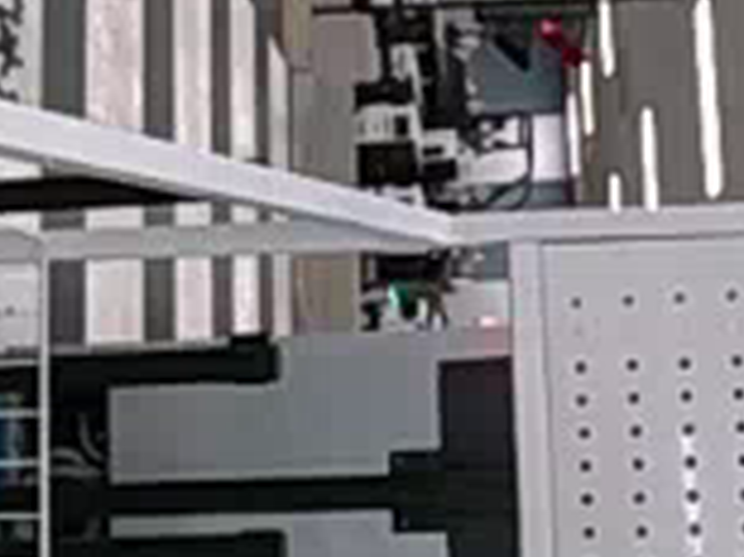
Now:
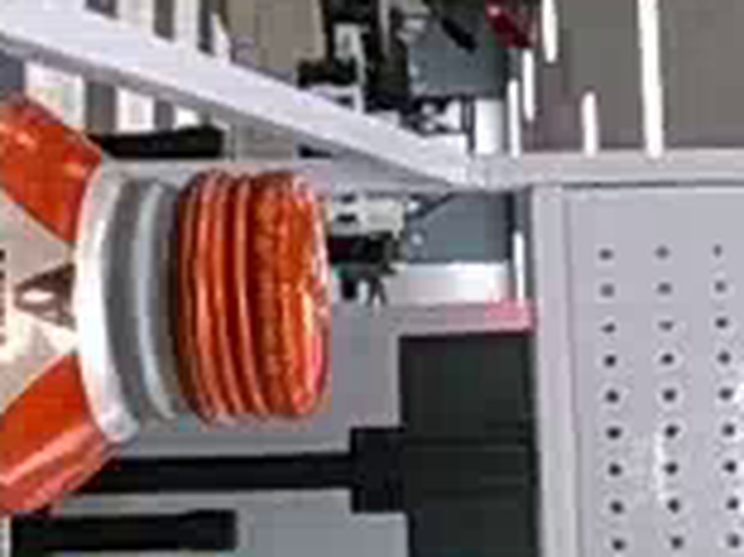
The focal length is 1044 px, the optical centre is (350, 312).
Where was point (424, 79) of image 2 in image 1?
[481, 96]
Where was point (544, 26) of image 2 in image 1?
[601, 40]
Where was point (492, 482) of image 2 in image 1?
hidden
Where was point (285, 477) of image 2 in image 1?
[330, 499]
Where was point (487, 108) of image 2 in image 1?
[545, 123]
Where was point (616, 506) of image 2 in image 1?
[589, 533]
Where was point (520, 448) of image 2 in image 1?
hidden
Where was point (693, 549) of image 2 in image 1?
out of view
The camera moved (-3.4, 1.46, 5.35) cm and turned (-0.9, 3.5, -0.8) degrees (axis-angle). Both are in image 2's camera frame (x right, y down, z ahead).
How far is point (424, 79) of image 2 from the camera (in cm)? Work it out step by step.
Match in image 1: (481, 96)
Lens distortion: small
Corrected for the turn = (481, 96) rotated by (0.9, -3.5, 0.8) degrees = (420, 82)
Parallax in x = 420 − 424 = -4 px, too small to triangulate
Depth by eye ≈ 801.1 cm
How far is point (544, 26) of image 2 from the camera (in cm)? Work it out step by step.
Match in image 1: (601, 40)
Lens distortion: small
Corrected for the turn = (601, 40) rotated by (0.9, -3.5, 0.8) degrees = (539, 29)
Parallax in x = 539 − 544 = -5 px, too small to triangulate
Depth by eye ≈ 773.2 cm
